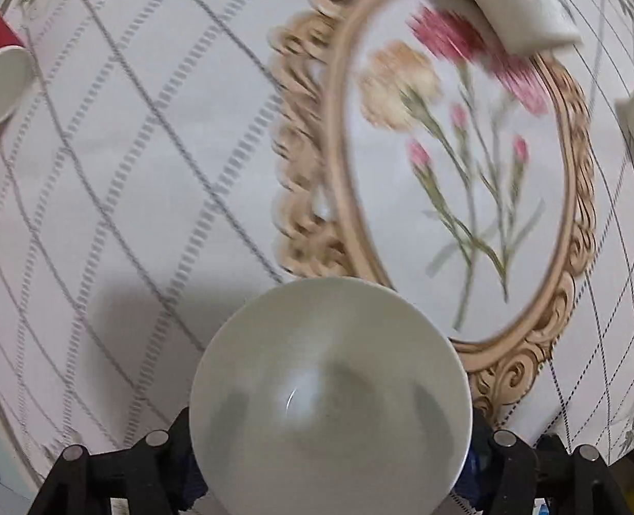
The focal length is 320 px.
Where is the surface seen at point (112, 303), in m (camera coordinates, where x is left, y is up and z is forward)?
(0.162, -0.032, 0.210)

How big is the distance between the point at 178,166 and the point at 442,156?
0.618 ft

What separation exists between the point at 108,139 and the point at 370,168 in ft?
0.676

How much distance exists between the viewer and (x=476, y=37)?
0.652 ft

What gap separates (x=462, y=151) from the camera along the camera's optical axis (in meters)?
0.208

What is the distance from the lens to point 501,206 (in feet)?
0.694

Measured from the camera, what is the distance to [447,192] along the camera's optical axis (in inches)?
8.26

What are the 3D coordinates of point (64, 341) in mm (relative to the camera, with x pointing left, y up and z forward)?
(232, -69, 211)

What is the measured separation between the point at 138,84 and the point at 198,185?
0.110 meters

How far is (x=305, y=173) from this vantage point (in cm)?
20.7

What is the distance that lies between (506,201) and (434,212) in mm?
66

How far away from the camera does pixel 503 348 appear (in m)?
0.221

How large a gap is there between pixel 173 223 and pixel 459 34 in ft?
0.909

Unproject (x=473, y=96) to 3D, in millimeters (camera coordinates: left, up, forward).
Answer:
(-120, 131, 204)

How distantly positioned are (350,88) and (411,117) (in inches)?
1.91

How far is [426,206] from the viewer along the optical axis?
210 millimetres

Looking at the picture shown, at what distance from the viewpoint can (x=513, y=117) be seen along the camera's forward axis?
0.675ft

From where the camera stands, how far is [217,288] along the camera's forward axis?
21.1 centimetres
